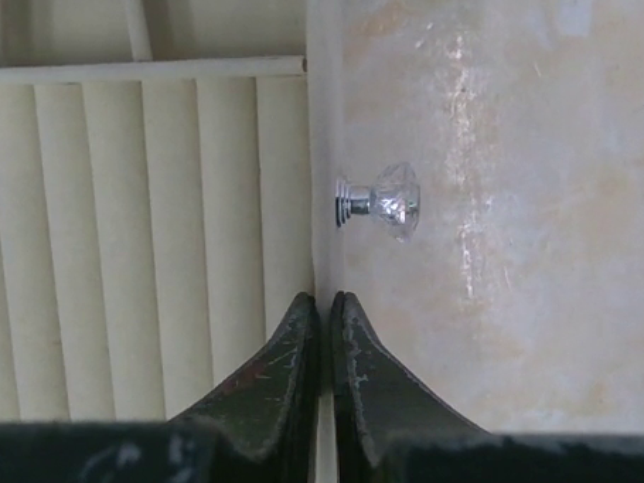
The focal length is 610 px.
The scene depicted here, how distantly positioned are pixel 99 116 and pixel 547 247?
6.19 inches

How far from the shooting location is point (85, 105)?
184mm

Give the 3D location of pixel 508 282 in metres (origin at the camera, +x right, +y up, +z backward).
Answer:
(0.069, -0.015, -0.223)

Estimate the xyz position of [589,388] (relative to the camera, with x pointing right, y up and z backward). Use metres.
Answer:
(0.105, -0.058, -0.237)

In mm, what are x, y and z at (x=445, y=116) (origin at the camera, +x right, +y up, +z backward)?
(42, 42, -205)

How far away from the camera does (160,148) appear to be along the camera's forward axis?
185 millimetres

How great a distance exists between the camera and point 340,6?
7.52 inches

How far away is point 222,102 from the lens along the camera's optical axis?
18.0 centimetres

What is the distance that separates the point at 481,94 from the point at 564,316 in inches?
3.53

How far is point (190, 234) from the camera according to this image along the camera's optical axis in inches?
7.46

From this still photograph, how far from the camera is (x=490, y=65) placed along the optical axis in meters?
0.20

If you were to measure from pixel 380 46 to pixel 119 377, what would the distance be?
0.14 meters

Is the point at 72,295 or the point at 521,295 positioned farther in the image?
the point at 521,295

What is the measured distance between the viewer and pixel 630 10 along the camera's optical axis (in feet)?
0.64

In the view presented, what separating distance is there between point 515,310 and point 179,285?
122 millimetres

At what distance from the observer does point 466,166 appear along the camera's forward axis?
0.21 m

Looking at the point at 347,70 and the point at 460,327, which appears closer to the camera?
the point at 347,70

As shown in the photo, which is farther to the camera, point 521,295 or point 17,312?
point 521,295

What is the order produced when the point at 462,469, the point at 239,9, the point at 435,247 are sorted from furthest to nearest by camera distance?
the point at 435,247, the point at 239,9, the point at 462,469

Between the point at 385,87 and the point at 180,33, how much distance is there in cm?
6.7

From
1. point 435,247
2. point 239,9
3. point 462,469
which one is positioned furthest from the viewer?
point 435,247

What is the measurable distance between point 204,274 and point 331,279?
5.5 cm

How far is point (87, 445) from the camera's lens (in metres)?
0.03
